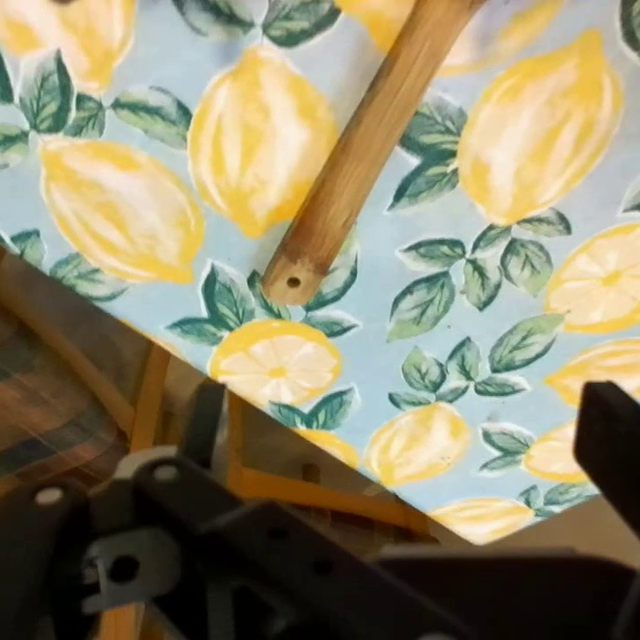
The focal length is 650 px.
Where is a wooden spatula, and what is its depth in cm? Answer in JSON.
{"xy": [301, 259], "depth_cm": 31.8}
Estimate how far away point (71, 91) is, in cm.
26.9
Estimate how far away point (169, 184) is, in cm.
29.9
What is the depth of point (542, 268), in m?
0.346
